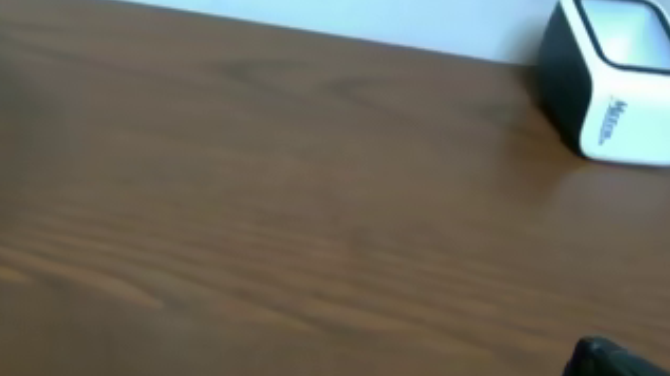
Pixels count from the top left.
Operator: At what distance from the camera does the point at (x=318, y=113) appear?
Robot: 19.3 inches.
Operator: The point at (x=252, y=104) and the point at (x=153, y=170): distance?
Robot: 4.3 inches.
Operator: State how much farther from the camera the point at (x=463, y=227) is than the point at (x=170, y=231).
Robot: 2.4 inches.
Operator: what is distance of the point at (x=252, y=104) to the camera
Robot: 18.9 inches.
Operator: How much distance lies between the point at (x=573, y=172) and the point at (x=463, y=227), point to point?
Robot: 4.7 inches.
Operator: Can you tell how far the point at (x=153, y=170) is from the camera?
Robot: 15.5 inches.
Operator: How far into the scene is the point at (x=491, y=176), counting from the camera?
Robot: 18.5 inches.
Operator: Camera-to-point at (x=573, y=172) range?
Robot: 19.4 inches.
